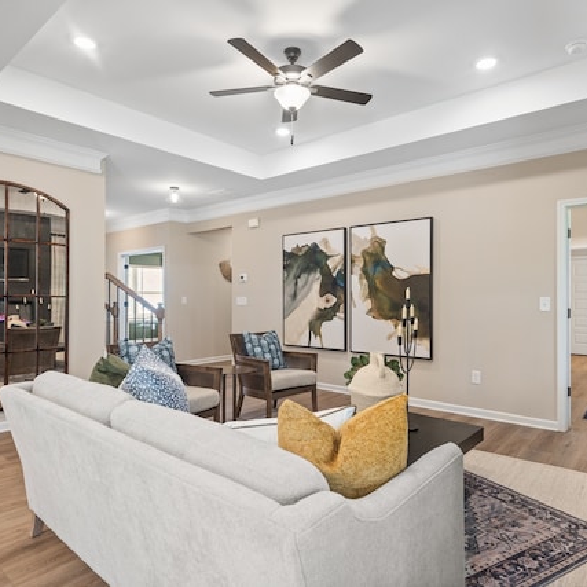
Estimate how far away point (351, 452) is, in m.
1.186
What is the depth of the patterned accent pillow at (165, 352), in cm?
341.4
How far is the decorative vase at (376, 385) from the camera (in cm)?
223.5
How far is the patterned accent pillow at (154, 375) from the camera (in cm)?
202.7
